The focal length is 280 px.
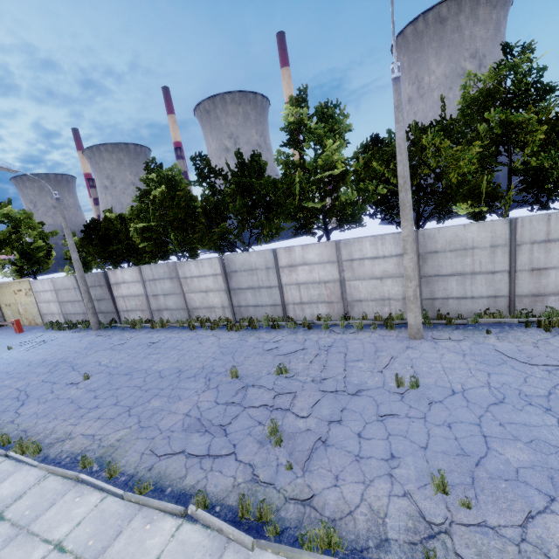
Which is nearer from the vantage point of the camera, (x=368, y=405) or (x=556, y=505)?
(x=556, y=505)

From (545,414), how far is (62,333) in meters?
24.5

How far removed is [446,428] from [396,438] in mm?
1094

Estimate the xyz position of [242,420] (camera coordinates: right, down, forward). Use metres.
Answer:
(-0.97, 3.69, 7.30)

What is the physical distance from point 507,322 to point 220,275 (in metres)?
12.3

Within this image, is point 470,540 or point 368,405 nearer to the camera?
point 470,540

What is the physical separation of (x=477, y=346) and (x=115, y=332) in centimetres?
1850

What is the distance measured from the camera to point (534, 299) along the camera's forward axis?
998 cm

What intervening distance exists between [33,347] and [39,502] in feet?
48.8

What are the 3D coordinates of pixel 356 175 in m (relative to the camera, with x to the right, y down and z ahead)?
(4.58, -6.14, 16.58)

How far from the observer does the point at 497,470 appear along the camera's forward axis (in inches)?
193

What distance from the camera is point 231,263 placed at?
1445 cm

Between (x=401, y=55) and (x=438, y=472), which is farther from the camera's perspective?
(x=401, y=55)

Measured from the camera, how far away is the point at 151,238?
19.7m

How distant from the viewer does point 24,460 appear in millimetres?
6977

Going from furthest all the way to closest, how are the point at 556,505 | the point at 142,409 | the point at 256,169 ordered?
1. the point at 256,169
2. the point at 142,409
3. the point at 556,505

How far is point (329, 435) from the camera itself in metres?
6.32

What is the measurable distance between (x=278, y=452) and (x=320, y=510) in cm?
155

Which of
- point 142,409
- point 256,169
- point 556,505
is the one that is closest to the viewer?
point 556,505

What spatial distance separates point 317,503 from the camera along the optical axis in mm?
4855

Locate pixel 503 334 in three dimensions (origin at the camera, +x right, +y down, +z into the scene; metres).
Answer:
(7.51, 1.86, 9.38)

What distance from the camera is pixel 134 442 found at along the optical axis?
7168 mm

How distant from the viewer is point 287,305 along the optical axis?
13805mm
